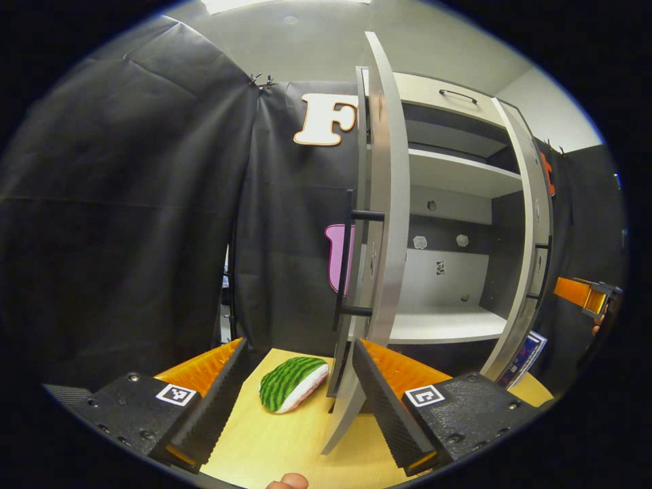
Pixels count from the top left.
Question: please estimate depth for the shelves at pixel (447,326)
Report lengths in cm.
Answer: 46.6 cm.

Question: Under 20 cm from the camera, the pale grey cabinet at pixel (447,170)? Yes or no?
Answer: No.

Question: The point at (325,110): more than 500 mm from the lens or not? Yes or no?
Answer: Yes.

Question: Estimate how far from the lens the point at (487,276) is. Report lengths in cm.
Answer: 62.2 cm.

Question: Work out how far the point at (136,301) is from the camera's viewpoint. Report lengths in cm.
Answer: 33.8 cm.

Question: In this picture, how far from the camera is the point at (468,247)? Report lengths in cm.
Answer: 64.2 cm.

